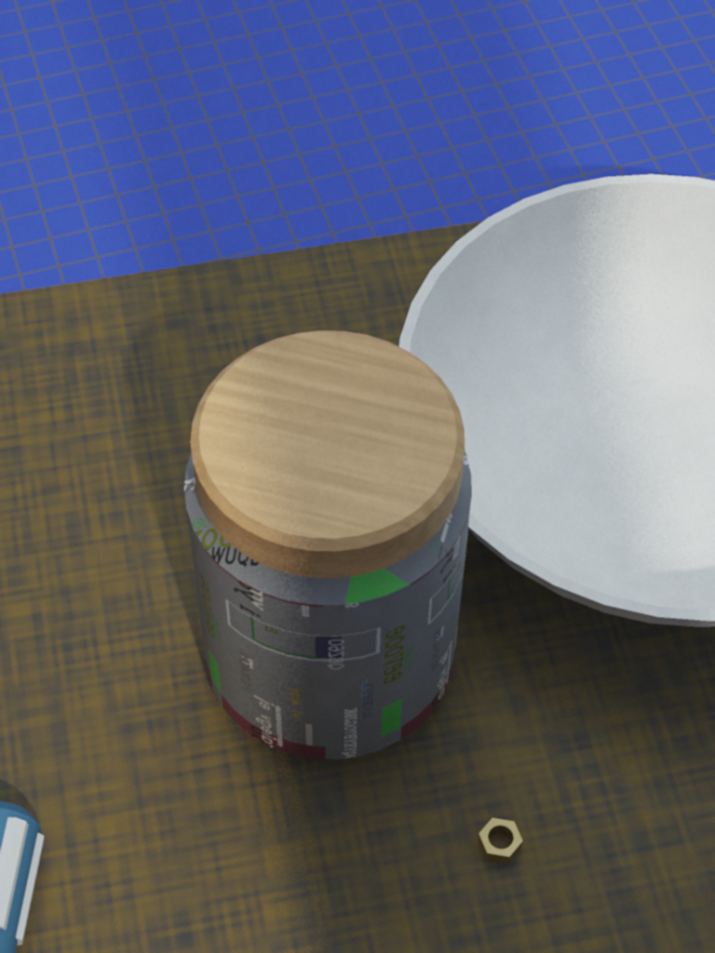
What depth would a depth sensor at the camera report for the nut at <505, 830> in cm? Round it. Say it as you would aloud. forty-five centimetres
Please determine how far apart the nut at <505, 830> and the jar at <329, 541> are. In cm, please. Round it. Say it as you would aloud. eleven centimetres
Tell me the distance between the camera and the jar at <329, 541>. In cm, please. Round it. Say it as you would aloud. thirty-eight centimetres
